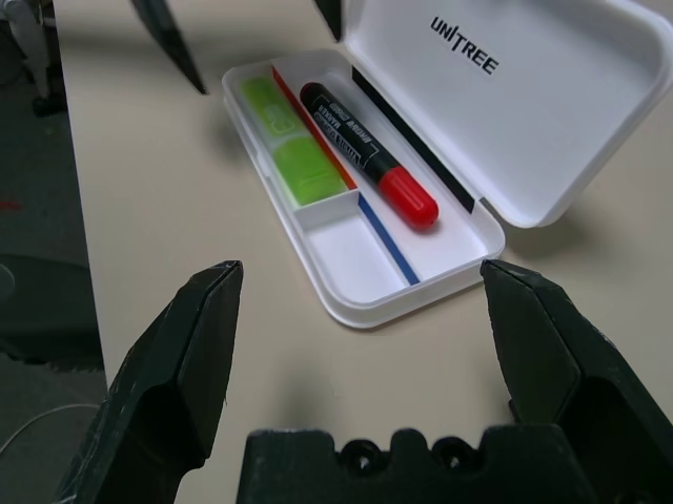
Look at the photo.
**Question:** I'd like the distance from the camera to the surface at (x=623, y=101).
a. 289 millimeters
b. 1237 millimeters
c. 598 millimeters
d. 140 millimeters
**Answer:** d

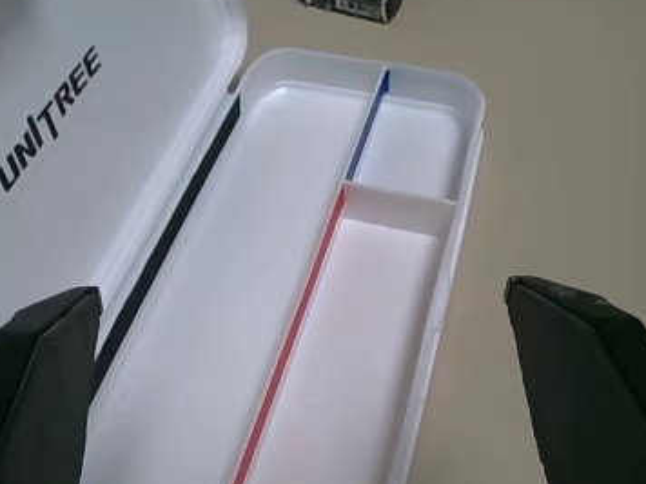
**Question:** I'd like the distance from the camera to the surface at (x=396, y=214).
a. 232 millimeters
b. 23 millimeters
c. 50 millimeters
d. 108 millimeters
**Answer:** a

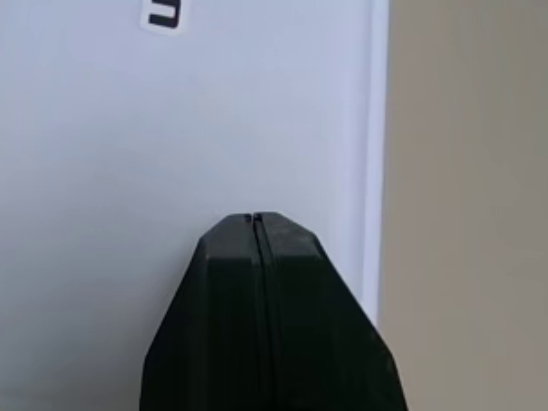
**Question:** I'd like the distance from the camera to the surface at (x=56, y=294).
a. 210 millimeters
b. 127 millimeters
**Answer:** b

